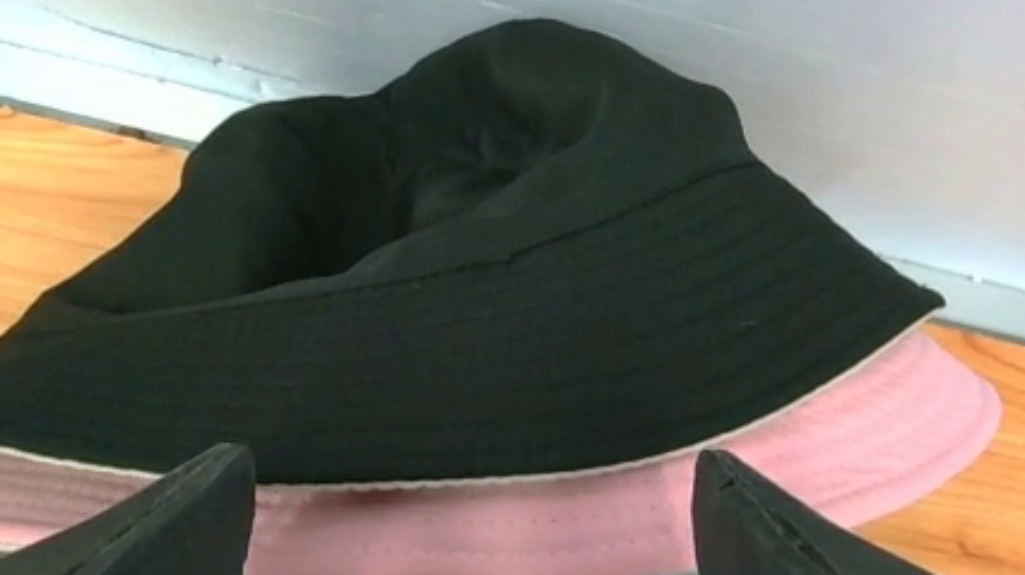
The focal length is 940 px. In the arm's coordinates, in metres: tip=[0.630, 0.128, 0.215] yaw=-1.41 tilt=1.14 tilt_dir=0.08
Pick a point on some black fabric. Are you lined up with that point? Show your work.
Black fabric: pixel (520, 261)
Where the gripper would land if lowered straight down: (443, 500)
Offset right in the image: about 0.017 m
Offset up in the image: about 0.056 m
Image right, in the arm's axes = (cos(yaw), sin(yaw)) = (cos(-1.41), sin(-1.41)) = (0.160, -0.987)
Image up, in the arm's axes = (-sin(yaw), cos(yaw)) = (0.987, 0.160)
Move = offset right * image right + offset up * image up = 0.017 * (0.160, -0.987) + 0.056 * (0.987, 0.160) = (0.058, -0.008) m
Goal = tip + move = (0.630, 0.128) + (0.058, -0.008) = (0.688, 0.120) m
Length of the move = sqrt(0.058^2 + (-0.008)^2) = 0.059 m
Lined up (within 0.02 m)? 0.059 >= 0.02, so no
